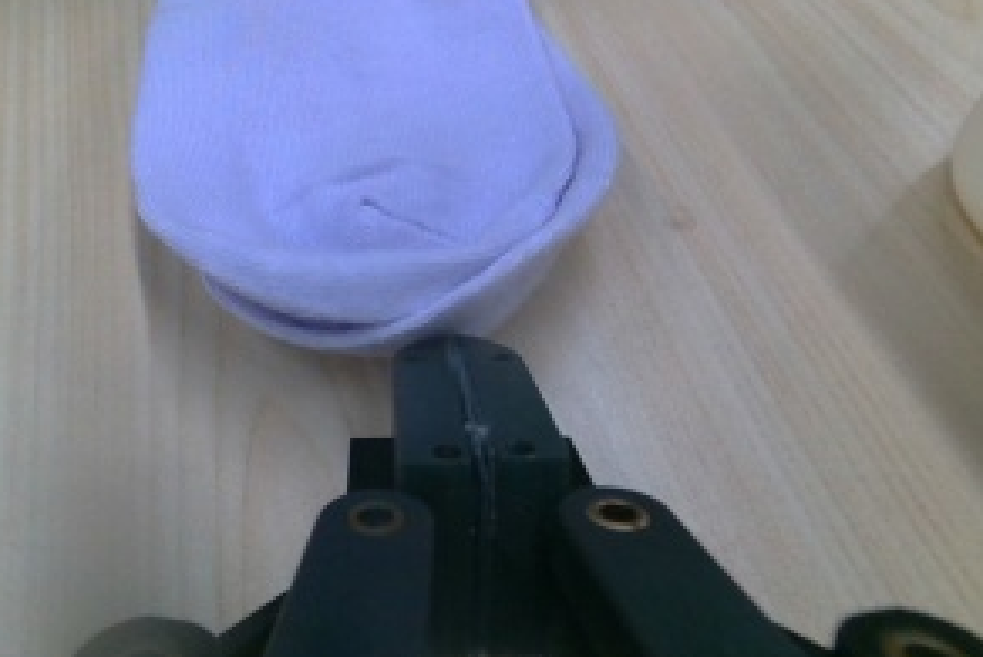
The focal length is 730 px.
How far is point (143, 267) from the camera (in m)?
0.137
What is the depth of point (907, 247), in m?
0.129
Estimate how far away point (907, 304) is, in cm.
12.3
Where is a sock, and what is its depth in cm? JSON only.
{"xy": [375, 133], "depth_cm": 13.3}
